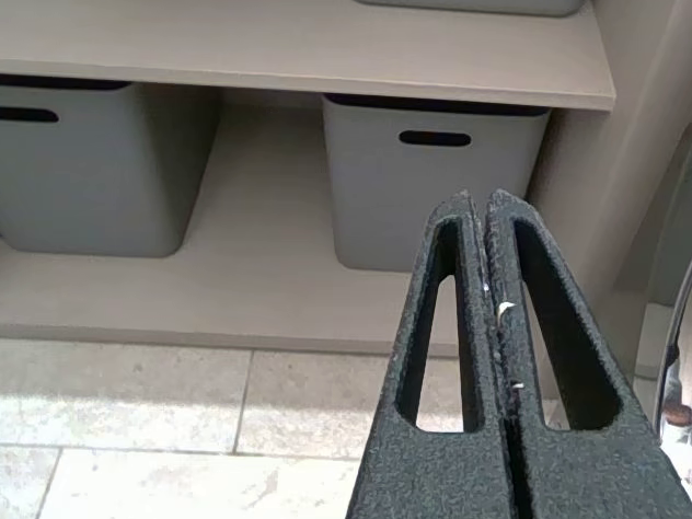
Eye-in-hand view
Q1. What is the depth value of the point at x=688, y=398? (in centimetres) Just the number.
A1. 41.5

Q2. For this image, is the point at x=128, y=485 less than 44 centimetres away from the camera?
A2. No.

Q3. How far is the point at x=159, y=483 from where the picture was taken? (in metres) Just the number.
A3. 0.842

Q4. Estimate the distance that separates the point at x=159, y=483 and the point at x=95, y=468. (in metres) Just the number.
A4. 0.077

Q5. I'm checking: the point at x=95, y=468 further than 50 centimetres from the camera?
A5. Yes.

